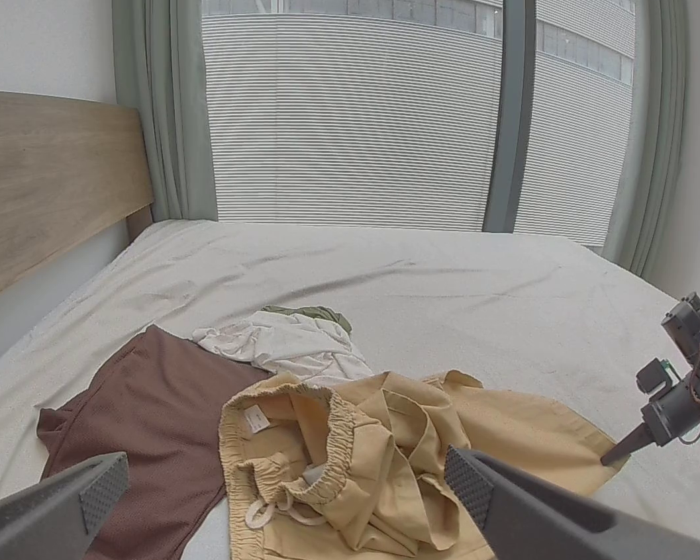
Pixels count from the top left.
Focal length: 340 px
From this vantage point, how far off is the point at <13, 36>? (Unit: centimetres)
about 44.0cm

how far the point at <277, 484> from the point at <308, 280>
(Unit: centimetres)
about 59.4cm

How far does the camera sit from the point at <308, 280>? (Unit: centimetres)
about 85.3cm

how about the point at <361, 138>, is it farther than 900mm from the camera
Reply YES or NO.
YES

